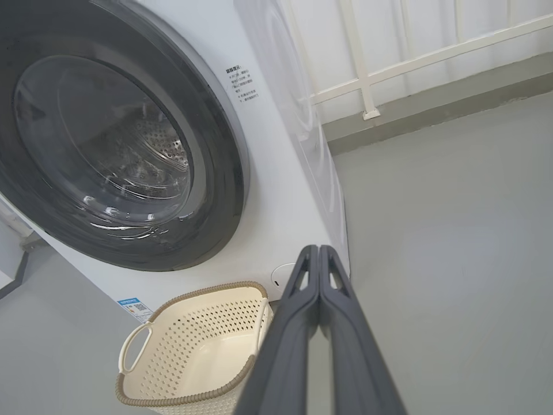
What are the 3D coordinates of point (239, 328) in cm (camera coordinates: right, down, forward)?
(-8.1, 27.3, 64.8)

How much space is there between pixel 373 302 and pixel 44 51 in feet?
2.221

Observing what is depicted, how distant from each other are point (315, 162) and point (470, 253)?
383 mm

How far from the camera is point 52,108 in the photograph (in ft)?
1.700

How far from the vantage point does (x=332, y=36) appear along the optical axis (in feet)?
3.352

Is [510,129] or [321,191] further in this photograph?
[510,129]

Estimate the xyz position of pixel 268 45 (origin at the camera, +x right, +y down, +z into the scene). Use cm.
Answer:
(-1.2, -25.2, 43.9)

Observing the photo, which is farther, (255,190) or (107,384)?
(107,384)

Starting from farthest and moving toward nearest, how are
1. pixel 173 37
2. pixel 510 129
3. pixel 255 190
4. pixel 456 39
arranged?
pixel 456 39 → pixel 510 129 → pixel 255 190 → pixel 173 37

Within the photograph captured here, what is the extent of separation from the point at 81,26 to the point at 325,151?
52.7 centimetres

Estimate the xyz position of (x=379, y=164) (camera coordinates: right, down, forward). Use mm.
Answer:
(380, -158, 1010)

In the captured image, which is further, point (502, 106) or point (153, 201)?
point (502, 106)

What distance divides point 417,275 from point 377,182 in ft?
1.388

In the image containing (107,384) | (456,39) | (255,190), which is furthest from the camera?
(456,39)

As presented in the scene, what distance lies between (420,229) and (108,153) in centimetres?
70.3

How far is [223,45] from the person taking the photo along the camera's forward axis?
0.370 metres

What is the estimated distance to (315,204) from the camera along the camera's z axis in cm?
48.9

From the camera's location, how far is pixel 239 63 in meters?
0.380

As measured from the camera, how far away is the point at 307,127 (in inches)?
22.55

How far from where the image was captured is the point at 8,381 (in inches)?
35.69

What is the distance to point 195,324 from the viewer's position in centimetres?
66.0

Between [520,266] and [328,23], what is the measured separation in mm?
979

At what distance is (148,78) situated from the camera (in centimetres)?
38.0
